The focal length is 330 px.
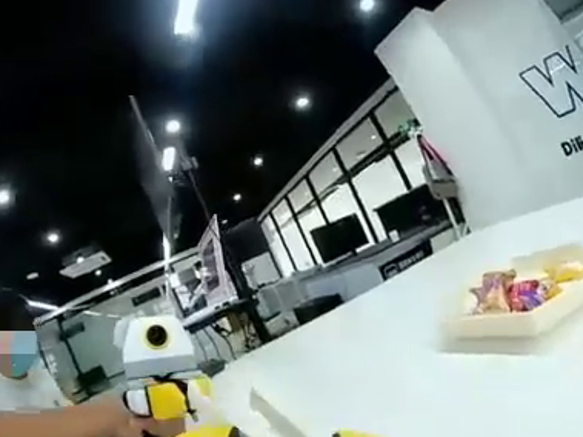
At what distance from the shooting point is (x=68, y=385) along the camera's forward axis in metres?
3.736

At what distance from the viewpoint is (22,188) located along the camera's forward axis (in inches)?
97.78

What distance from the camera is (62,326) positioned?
417.9 cm

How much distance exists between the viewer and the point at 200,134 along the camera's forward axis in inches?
138.71

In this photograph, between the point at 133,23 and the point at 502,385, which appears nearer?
the point at 502,385

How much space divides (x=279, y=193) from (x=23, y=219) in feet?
12.773

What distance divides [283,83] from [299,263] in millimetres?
3011

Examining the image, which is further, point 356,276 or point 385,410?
point 356,276

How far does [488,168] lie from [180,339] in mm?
2672

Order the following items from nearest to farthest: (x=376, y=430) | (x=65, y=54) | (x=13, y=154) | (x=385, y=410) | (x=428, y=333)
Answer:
(x=376, y=430) → (x=385, y=410) → (x=428, y=333) → (x=65, y=54) → (x=13, y=154)

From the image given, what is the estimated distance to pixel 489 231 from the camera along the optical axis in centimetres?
96.6

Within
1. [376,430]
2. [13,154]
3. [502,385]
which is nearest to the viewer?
[502,385]

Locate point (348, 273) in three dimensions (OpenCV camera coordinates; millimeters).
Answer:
(456, 428, 2540)

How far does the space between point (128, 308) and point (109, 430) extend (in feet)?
16.784

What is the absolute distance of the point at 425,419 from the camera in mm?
190

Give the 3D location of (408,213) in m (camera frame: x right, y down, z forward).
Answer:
(1.290, -0.095, 3.456)

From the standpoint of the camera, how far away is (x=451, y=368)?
0.815 ft

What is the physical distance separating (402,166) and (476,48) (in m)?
1.869

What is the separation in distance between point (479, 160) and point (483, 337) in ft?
8.300

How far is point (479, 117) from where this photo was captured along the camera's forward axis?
2238mm

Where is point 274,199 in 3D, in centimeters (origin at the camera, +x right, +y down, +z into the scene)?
(-28.3, -33.0, 553.2)

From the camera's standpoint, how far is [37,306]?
4048mm

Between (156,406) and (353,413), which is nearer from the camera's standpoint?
(156,406)
